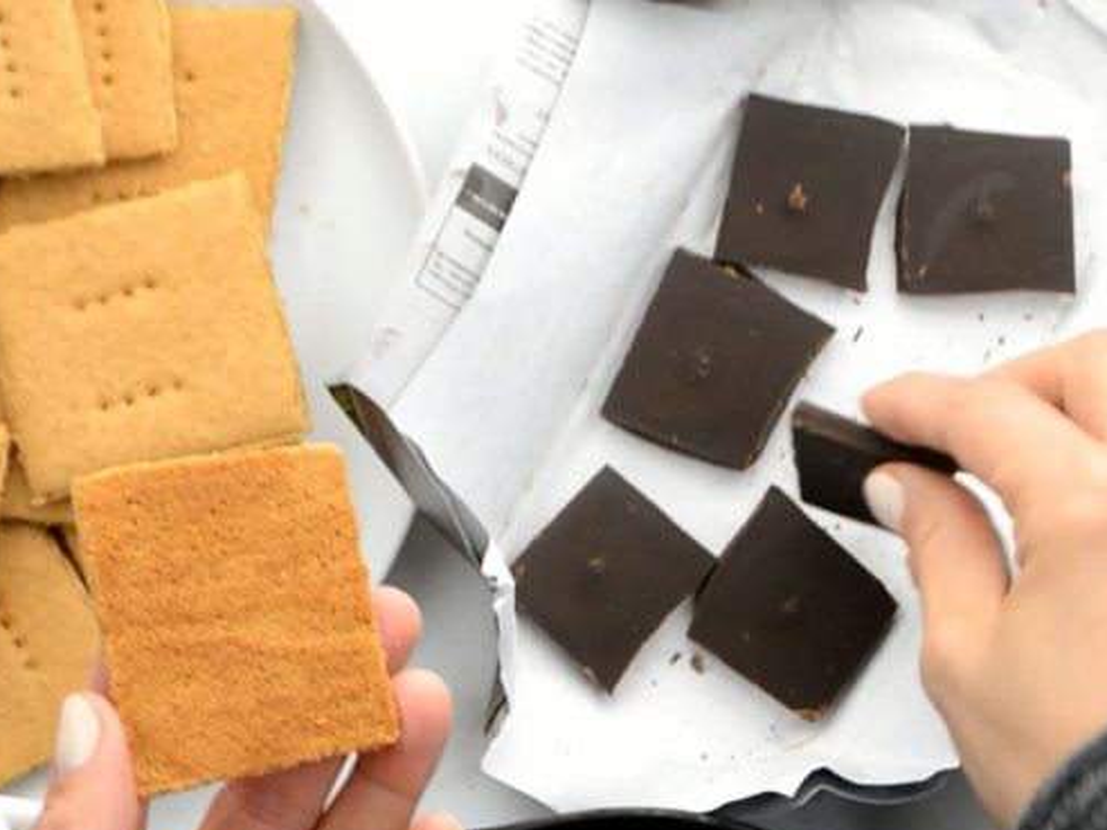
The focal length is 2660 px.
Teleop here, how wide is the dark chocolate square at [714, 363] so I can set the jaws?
3.8 cm
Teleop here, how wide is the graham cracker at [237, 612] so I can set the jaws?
5.8 cm
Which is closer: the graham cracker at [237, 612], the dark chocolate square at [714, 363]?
the graham cracker
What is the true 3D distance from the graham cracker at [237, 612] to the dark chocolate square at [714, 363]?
16.3 cm
